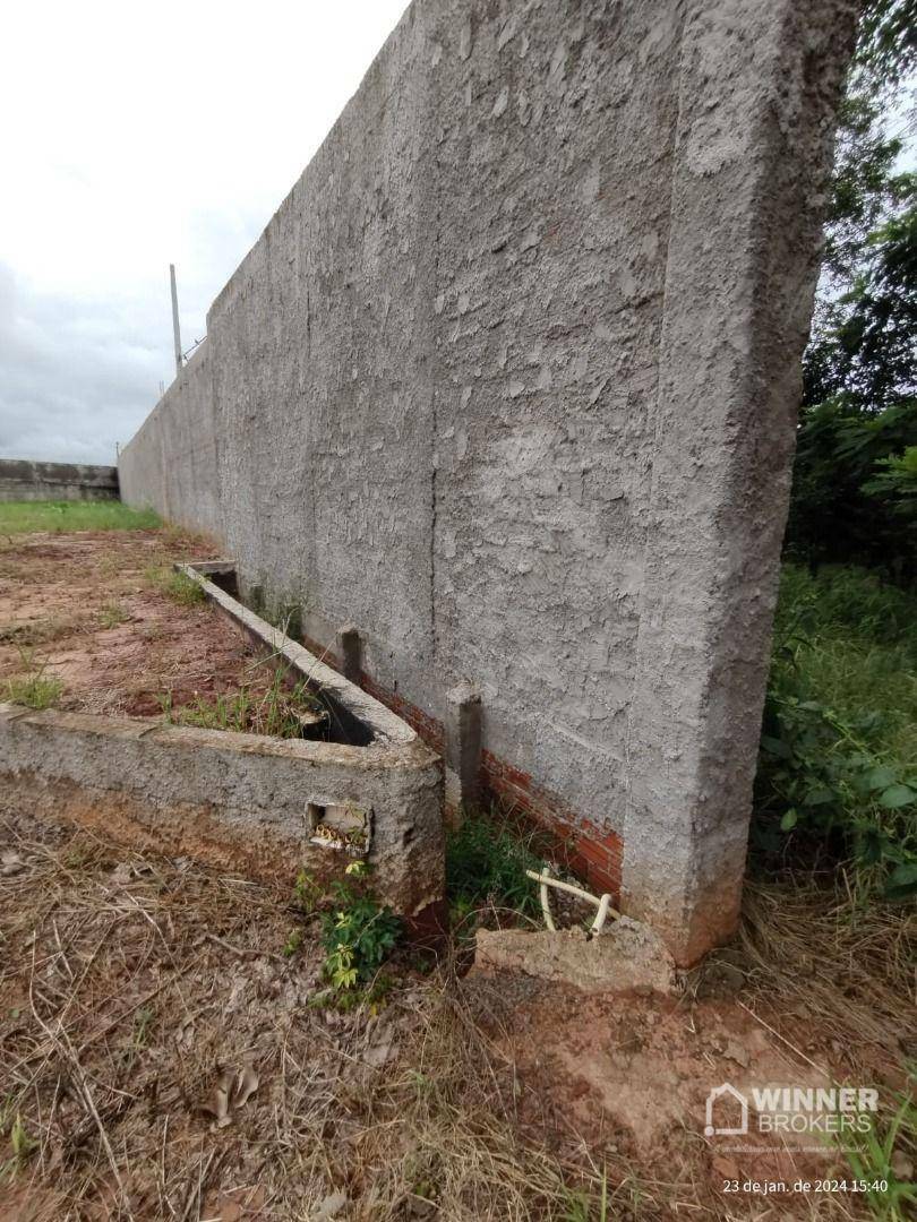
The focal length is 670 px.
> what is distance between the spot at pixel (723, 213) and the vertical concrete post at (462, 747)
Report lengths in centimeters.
My estimate is 156.4 cm.
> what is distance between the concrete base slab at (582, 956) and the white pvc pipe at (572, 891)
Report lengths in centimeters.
My estimate is 18.1 cm.
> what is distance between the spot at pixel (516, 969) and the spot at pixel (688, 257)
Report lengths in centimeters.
My estimate is 157.6 cm.
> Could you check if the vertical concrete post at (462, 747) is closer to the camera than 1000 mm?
No
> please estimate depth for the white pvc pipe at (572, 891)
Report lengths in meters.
About 1.684 m.
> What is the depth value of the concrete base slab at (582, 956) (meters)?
Approximately 1.522 m.
